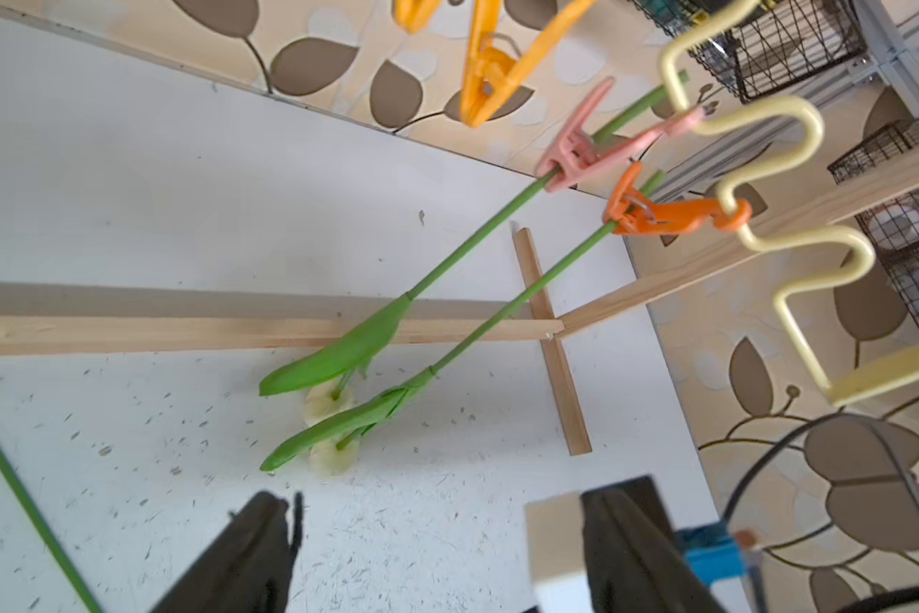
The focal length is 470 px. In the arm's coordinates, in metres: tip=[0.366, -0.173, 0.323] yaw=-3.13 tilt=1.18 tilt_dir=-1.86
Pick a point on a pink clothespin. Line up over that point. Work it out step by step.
Pink clothespin: at (572, 154)
Where the gripper would land: (162, 576)
Gap right in the image ≈ 0.063 m
Gap up in the image ≈ 0.128 m
Image right, in the arm's axes = (cos(yaw), sin(yaw)) = (cos(-3.13), sin(-3.13)) = (-1.000, -0.012)
Image up, in the arm's axes = (-sin(yaw), cos(yaw)) = (0.012, -1.000)
Move = gap right * image right + gap up * image up = 0.063 * (-1.000, -0.012) + 0.128 * (0.012, -1.000) = (-0.061, -0.129) m
Goal = tip + move = (0.366, -0.173) + (-0.061, -0.129) = (0.305, -0.302) m
Length of the move = sqrt((-0.061)^2 + (-0.129)^2) = 0.143 m
Already lined up (within 0.02 m)? 0.143 >= 0.02, so no
